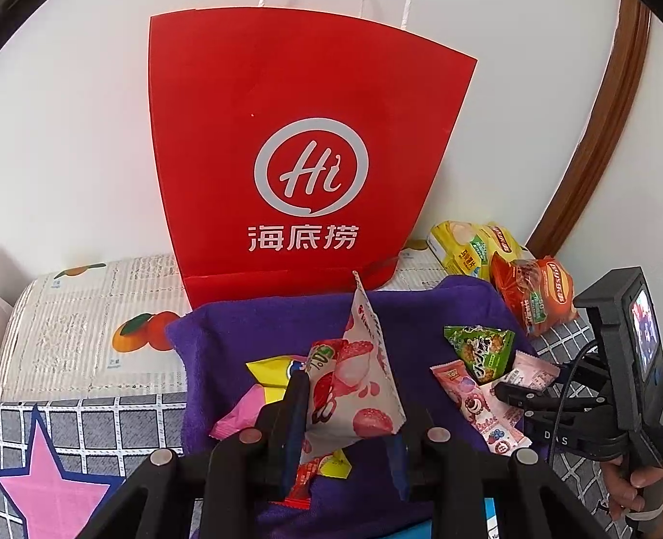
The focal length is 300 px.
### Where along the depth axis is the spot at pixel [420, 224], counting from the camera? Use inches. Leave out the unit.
17.8

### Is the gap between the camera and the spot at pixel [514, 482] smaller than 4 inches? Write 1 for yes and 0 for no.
1

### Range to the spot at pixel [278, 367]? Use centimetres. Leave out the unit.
19.7

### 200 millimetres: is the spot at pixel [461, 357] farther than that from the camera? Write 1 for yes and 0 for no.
1

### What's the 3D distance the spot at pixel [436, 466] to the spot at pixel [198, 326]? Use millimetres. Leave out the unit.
222

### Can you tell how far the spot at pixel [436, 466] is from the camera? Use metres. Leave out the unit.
0.062

